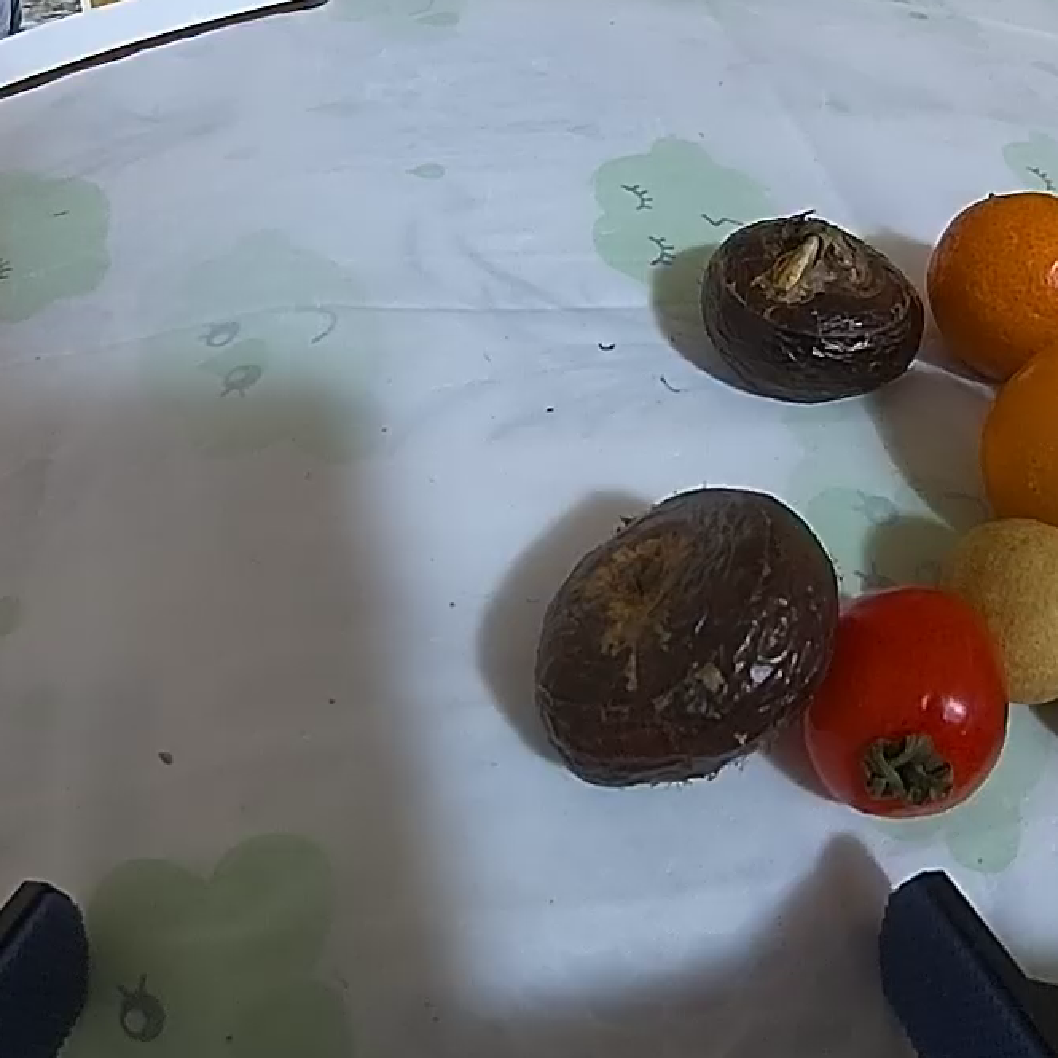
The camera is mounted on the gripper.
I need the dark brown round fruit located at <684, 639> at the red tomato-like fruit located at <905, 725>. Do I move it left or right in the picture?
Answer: right
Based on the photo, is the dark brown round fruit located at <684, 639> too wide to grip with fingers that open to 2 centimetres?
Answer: yes
